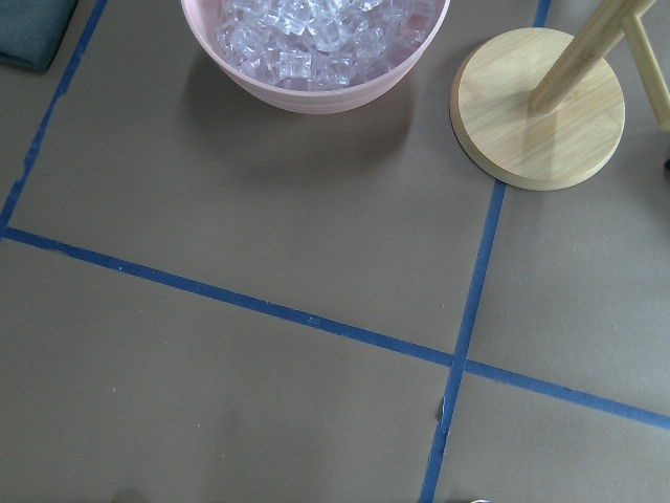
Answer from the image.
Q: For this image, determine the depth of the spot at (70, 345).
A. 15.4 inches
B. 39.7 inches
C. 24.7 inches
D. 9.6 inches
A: A
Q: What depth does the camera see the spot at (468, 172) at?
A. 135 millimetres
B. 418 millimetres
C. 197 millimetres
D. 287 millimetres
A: B
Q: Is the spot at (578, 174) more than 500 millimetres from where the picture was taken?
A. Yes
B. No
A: B
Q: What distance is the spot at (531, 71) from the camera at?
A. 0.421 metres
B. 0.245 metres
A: A
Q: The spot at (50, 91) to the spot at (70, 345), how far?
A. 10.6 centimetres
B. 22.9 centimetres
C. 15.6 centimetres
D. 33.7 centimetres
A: B
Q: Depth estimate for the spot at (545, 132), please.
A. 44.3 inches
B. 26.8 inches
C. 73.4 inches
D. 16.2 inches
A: D
